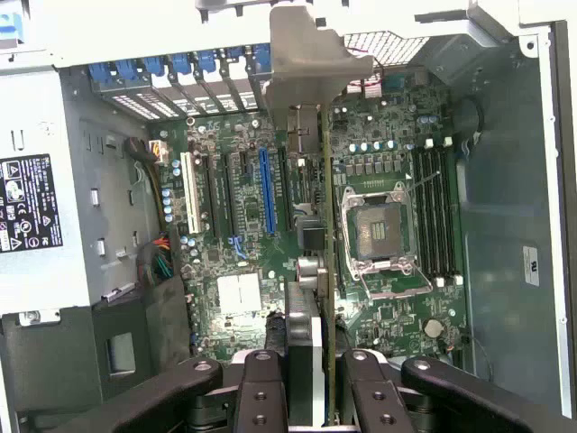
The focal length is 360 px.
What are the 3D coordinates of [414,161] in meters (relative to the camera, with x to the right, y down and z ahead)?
(0.137, -0.064, 0.385)

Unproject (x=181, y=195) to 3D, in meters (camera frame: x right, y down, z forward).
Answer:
(-0.117, -0.028, 0.392)

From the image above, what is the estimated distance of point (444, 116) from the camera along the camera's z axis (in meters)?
0.382

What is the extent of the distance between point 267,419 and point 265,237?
32.0 cm

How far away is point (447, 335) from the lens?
15.57 inches

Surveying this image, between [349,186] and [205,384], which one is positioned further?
[349,186]

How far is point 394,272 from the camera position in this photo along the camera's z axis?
15.40 inches

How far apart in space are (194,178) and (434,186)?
0.858 ft

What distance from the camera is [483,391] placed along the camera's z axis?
8.8cm

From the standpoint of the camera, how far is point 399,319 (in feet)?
1.297

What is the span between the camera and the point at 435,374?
9.6cm

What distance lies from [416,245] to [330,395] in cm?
30.4

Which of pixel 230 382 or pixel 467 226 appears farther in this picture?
pixel 467 226

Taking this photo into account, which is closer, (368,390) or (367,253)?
(368,390)

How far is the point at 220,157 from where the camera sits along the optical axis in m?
0.389

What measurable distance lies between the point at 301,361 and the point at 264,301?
0.288m

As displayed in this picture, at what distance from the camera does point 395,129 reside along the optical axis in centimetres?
38.4

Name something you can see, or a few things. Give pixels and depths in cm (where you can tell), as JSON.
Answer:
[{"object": "gpu", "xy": [326, 271]}, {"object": "processor socket", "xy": [377, 231], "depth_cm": 38.7}, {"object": "motherboard", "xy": [397, 135], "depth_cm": 38.4}]
